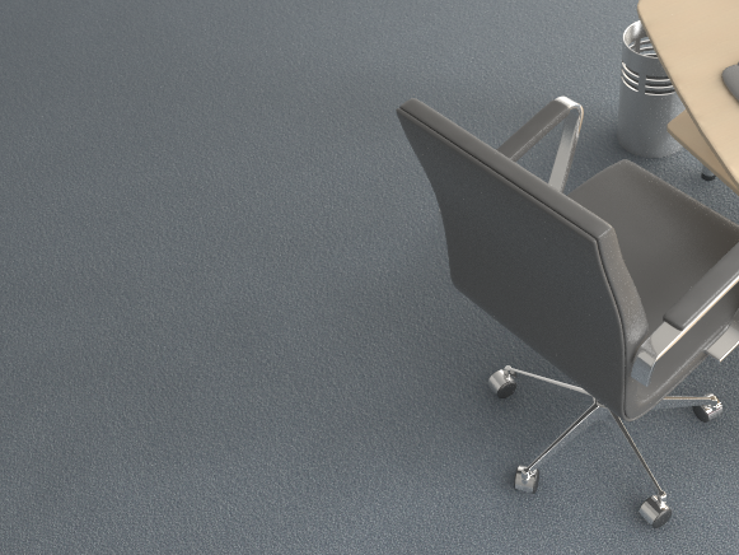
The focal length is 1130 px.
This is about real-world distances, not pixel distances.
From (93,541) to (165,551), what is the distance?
18 centimetres

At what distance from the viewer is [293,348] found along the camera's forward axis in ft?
9.99

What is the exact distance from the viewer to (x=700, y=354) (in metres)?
2.25

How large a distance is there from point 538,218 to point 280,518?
1168 millimetres

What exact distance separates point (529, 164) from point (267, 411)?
1.16 metres

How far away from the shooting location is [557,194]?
5.98 feet

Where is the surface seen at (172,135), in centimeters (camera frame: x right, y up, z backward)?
(-66, 48, -375)

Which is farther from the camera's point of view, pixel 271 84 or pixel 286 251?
pixel 271 84

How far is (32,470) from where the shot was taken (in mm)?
2852

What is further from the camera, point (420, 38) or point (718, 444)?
point (420, 38)

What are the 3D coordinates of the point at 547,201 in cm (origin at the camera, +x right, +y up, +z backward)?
(29, 12, -182)

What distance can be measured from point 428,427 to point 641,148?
1.18 meters

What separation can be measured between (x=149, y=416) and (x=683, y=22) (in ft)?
5.42

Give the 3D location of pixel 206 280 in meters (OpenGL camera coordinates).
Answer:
(-0.47, -0.01, -3.26)

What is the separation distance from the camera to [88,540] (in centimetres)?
270

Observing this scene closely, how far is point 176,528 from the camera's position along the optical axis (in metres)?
2.69

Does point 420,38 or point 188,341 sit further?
point 420,38

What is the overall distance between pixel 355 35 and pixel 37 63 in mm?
1191

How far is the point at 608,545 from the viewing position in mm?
2553

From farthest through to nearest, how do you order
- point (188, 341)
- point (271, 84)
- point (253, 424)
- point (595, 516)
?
point (271, 84), point (188, 341), point (253, 424), point (595, 516)

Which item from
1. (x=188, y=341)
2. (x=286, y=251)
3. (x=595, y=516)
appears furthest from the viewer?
(x=286, y=251)

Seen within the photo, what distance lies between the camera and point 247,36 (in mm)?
4119

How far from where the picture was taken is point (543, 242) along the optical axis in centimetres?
193
